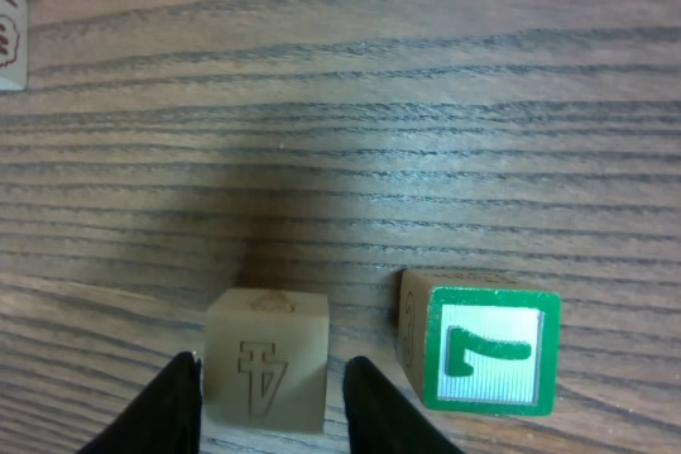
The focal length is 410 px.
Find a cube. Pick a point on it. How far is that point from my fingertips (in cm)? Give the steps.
Where the fingertips would meet: at (282, 376), depth ≈ 9.5 cm
Cube: at (268, 323), depth ≈ 8.8 cm
Forward = object depth - fingertip depth = 8.8 - 9.5 = -0.7 cm
Right of the fingertips ≈ -0.3 cm
Down from the fingertips ≈ -1.4 cm
Distance = √(forward² + right² + down²) = √((-0.7)² + (-0.3)² + (-1.4)²) = 1.6 cm
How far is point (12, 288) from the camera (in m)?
0.135
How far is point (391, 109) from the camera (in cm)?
12.4
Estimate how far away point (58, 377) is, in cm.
13.6
